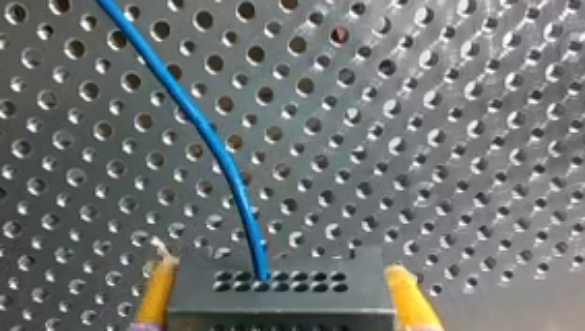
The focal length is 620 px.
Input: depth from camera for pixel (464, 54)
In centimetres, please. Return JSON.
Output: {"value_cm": 30.4}
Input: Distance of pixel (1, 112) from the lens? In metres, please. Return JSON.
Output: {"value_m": 0.293}
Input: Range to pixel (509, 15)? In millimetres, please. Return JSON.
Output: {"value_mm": 298}
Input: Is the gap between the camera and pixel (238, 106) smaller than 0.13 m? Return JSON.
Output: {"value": false}
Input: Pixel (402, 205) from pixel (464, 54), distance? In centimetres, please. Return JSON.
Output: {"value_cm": 8.2}
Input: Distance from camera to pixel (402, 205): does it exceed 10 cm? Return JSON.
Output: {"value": true}
